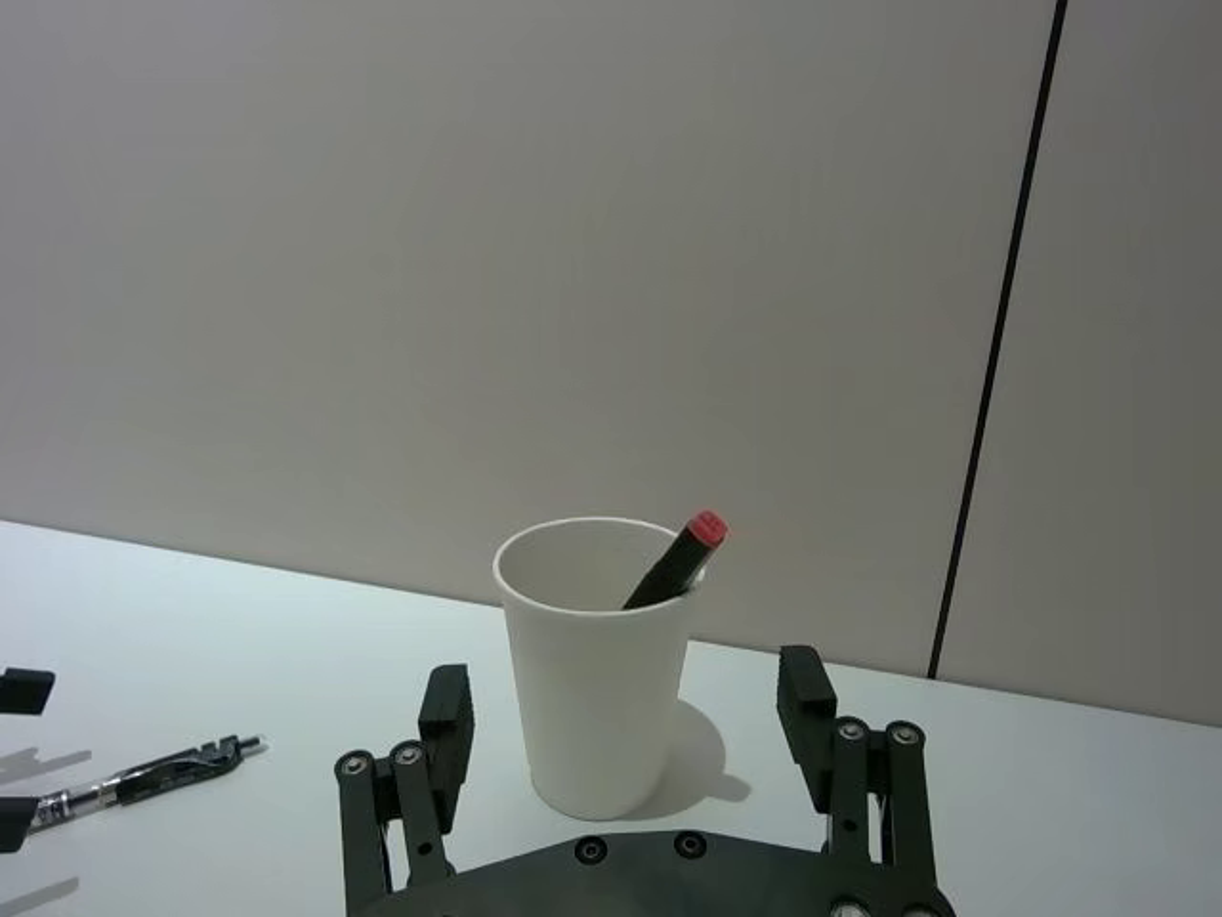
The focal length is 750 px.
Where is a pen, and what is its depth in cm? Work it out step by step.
Location: (701, 535)
Edge pixels: (648, 605), (719, 517)
Apparent size = √((719 − 648)² + (605 − 517)²) = 113 px
True size ≈ 4.3 cm
Distance = focal length × true size ÷ apparent size = 750 × 4.3 ÷ 113 = 28.5 cm
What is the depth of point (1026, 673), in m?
0.395
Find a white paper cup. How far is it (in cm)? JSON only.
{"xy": [596, 667], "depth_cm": 27.5}
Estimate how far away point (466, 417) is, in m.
0.442
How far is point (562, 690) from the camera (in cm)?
28.0
